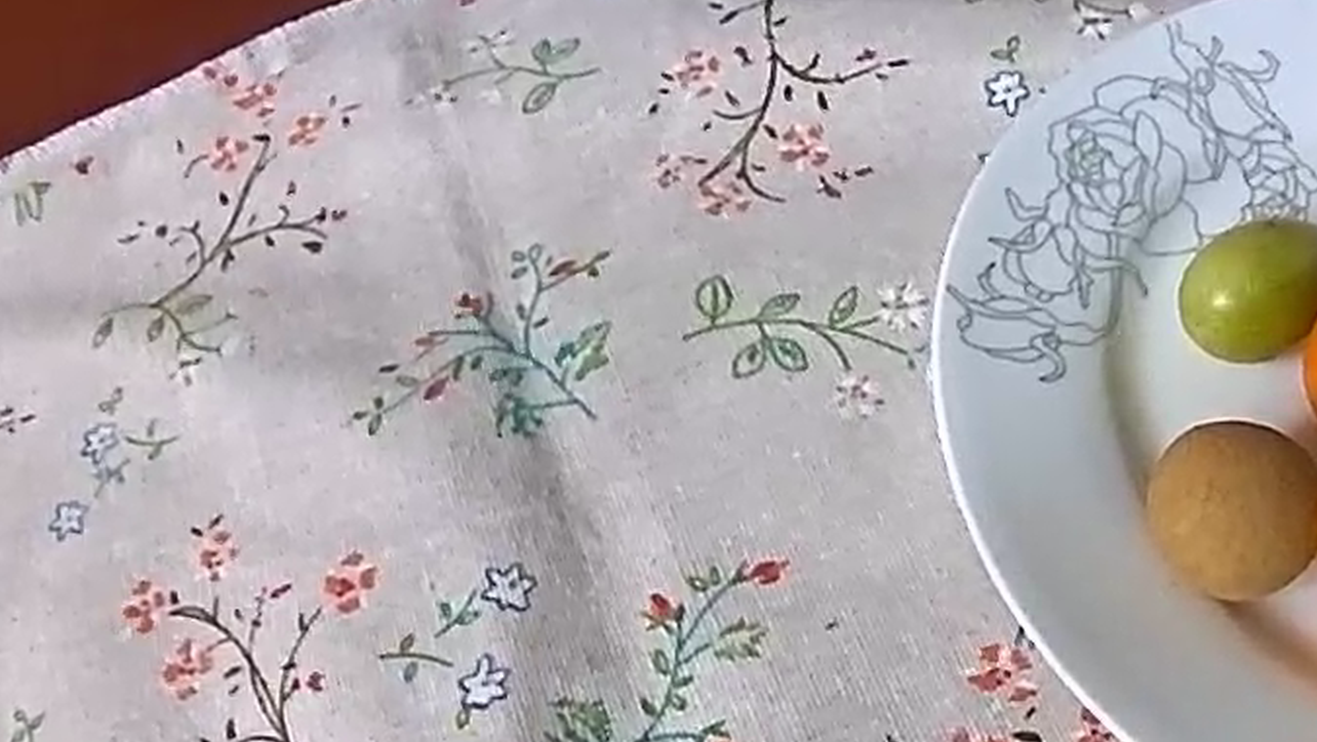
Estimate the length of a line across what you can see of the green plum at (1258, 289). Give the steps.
True span ~ 2.5 cm
Opposite edges: (1258, 219), (1258, 360)
Span in the image = 360 - 219 = 141 px
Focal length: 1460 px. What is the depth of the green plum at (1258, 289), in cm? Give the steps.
Depth = focal length * true span / span in the image = 1460 * 2.5 / 141 = 25.9 cm
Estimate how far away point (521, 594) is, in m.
0.25
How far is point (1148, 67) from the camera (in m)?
0.29
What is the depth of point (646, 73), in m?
0.31
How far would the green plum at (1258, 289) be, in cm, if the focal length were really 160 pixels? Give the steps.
Depth = focal length * true span / span in the image = 160 * 2.5 / 141 = 2.8 cm
